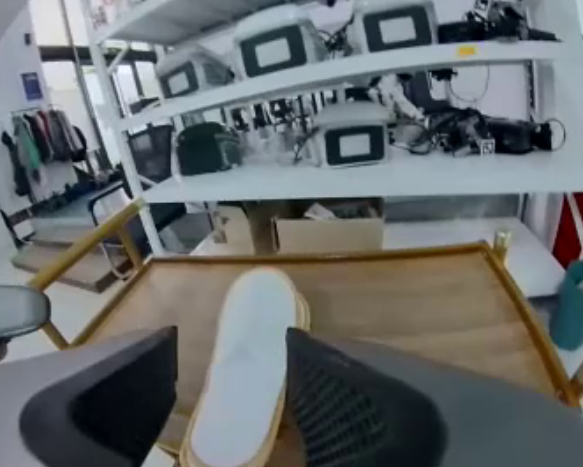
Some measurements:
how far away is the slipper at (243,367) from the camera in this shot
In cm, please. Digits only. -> 26.9
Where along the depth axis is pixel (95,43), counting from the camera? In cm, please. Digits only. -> 76.8
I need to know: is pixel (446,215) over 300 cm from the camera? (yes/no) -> no
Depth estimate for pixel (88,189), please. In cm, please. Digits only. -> 327.0
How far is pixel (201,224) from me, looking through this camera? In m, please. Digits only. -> 1.846
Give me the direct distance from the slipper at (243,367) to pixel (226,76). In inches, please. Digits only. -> 48.6
